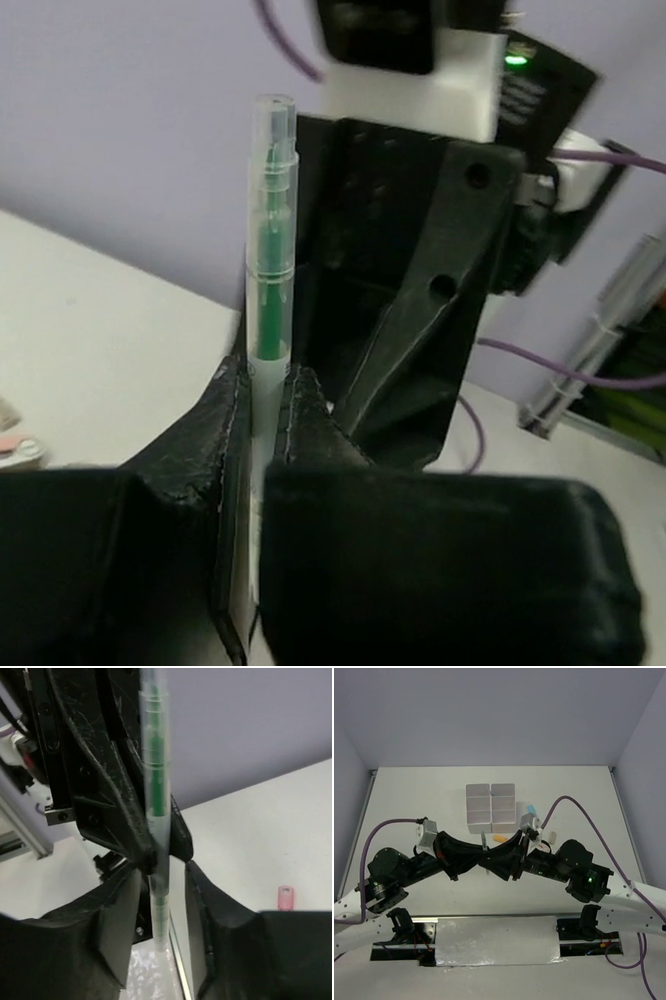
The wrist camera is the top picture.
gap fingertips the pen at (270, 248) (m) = 0.046
